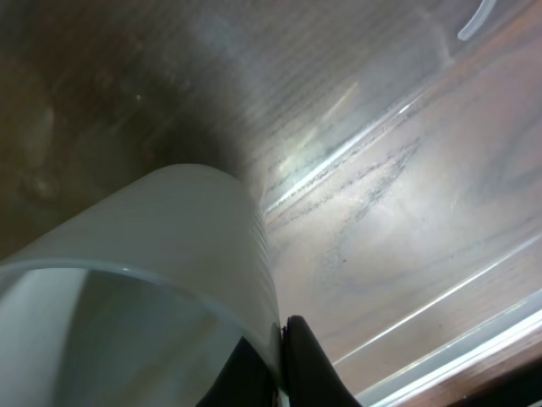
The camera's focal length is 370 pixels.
In this picture, how far from the camera is the surface at (466, 100)?
Options: 32 cm | 16 cm | 130 cm | 64 cm
=> 16 cm
Say whether the surface at (431, 70) is located less than 10 cm from the camera that shot this.
Options: No | Yes
=> No
Need depth of the surface at (370, 129) from the camera.
Options: 8 cm | 16 cm
=> 16 cm
please estimate depth for the surface at (235, 118)
Options: 26 cm | 15 cm
=> 15 cm
